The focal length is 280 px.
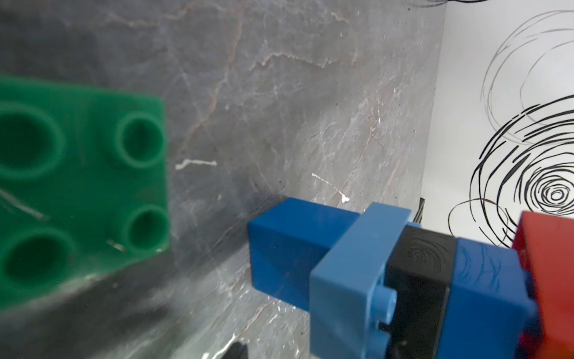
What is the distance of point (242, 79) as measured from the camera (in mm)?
104

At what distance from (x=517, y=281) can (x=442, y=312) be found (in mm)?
23

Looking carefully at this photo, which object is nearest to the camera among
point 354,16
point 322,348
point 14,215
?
point 14,215

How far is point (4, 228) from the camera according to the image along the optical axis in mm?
42

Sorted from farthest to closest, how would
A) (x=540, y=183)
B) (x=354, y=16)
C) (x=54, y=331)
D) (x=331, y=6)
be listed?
(x=540, y=183), (x=354, y=16), (x=331, y=6), (x=54, y=331)

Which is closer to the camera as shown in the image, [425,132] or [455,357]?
[455,357]

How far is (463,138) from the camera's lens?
54.1cm

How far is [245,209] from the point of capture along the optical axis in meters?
0.12

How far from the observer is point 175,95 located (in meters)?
0.08

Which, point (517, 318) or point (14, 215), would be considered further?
point (517, 318)

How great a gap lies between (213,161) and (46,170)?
5.6cm

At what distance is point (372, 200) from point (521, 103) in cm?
42.5

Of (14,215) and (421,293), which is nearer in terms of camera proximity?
(14,215)

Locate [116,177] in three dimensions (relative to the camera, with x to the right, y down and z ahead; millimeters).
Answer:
(-30, 0, 53)

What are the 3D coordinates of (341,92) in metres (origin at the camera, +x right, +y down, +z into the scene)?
(0.035, -0.050, 0.174)

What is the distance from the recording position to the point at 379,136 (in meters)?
0.26

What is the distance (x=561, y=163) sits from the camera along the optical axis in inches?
18.34

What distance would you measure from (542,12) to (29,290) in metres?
0.66

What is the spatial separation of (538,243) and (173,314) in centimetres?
12.6

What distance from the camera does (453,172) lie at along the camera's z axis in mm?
569

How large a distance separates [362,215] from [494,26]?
0.56m

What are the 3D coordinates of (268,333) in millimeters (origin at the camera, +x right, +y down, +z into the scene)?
(-9, 75, 143)

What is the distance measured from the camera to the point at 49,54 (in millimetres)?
61
